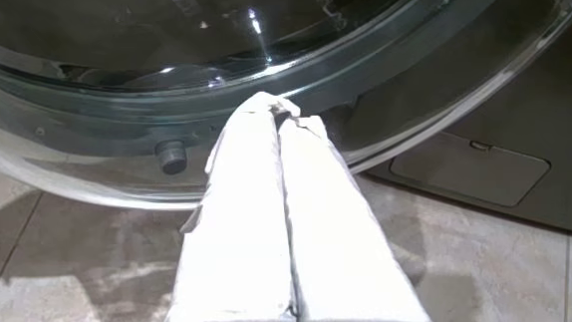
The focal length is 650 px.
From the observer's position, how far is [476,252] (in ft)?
2.729

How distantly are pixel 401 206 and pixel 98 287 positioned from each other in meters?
0.392

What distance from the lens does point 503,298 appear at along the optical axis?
0.804 metres

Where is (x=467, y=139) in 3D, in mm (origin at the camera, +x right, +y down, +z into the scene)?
(196, -24, 745)

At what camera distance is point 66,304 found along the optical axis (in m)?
0.731

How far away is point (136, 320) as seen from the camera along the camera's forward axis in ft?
2.411

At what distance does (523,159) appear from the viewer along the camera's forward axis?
749mm

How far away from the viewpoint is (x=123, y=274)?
758mm

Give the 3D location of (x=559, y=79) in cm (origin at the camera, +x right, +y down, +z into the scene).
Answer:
(25.8, -7.8, 65.3)

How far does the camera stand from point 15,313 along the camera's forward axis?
0.717 m

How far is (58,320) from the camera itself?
0.721 meters

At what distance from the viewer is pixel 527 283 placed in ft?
2.676

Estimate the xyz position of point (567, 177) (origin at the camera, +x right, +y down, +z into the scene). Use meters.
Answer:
(0.308, 0.019, 0.758)
